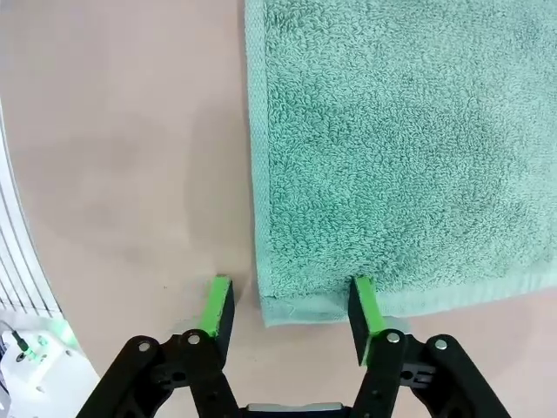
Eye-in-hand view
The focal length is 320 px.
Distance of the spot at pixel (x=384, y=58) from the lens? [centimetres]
11 centimetres

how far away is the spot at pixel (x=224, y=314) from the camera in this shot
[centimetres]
12 centimetres

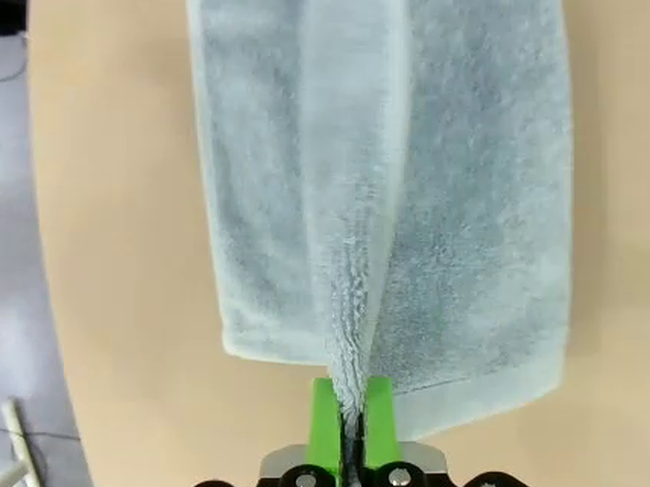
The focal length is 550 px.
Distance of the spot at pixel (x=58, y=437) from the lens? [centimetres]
161 centimetres

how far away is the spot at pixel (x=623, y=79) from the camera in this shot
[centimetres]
21 centimetres

